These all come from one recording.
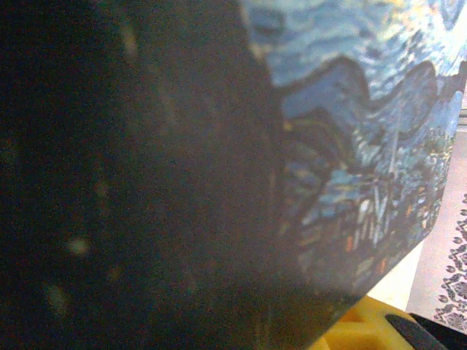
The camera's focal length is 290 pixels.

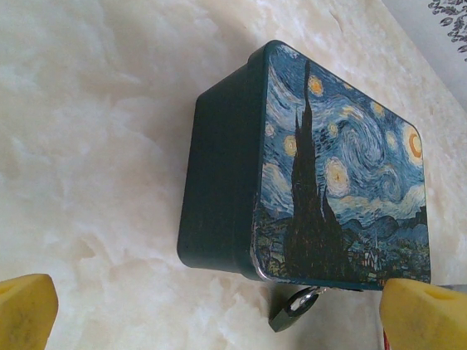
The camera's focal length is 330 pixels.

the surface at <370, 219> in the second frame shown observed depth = 0.206 m
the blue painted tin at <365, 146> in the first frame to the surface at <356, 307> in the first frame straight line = 0.036 m
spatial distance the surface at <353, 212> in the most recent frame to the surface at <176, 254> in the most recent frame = 0.111 m
